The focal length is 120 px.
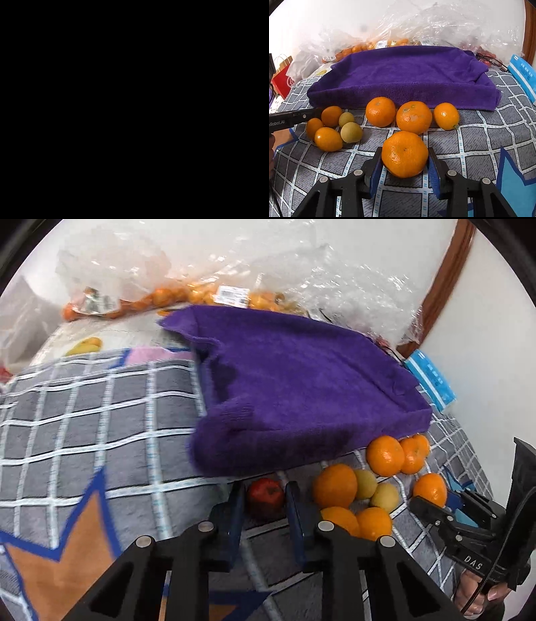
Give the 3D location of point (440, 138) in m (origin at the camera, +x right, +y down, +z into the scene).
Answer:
(0.043, 0.034, 0.129)

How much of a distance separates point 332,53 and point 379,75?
11.51 inches

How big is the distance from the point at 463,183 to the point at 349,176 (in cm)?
7.6

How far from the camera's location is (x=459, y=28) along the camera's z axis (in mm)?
255

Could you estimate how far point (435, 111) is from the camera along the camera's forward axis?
0.140 metres

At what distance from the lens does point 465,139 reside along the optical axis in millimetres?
122

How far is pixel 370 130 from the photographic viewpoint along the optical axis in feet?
0.488

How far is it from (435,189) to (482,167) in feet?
0.227

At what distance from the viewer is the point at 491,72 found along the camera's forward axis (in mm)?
236

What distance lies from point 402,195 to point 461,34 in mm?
390

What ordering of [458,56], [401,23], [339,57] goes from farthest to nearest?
1. [339,57]
2. [401,23]
3. [458,56]

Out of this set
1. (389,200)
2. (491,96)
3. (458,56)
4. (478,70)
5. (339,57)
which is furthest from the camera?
(339,57)

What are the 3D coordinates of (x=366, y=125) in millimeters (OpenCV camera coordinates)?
(-49, 23, 156)

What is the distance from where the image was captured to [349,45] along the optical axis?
0.388m

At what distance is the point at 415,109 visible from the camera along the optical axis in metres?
0.128

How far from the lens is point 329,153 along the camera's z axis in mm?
123

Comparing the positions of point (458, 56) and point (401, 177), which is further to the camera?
point (458, 56)

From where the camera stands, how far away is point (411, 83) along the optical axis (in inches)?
6.00

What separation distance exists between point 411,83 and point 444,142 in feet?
0.274

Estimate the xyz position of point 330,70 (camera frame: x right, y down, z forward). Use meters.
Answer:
(-0.256, -0.144, 0.351)

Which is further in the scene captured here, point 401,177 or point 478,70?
point 478,70

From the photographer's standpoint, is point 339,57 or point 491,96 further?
point 339,57

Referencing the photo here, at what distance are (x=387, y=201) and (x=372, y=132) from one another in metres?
0.087
